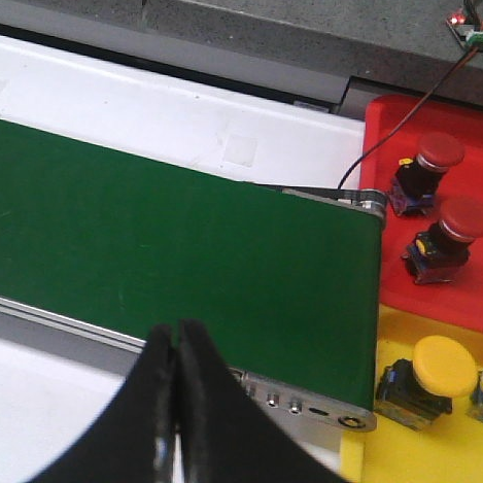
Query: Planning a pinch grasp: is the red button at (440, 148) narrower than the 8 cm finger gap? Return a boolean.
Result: True
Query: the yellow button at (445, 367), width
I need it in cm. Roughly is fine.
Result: 4 cm
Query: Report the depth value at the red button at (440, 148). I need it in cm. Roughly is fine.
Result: 42 cm
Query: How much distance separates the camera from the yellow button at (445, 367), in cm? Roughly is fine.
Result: 31 cm
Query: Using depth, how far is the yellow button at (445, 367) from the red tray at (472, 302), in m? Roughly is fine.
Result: 0.14 m
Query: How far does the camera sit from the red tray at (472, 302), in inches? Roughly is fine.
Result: 17 in
